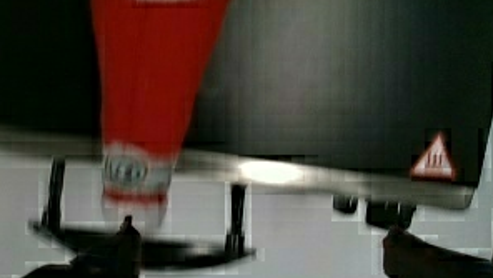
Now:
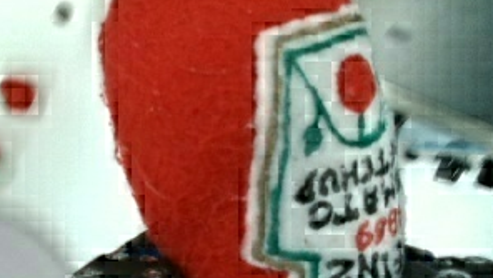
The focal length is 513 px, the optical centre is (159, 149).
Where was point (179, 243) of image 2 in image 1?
moved
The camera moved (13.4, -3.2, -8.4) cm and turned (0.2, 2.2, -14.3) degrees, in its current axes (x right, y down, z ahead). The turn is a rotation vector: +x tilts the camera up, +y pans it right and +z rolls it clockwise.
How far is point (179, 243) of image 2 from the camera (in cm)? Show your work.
Same point in image 1: it moved, so can't triangulate
Estimated depth ≈ 12.2 cm
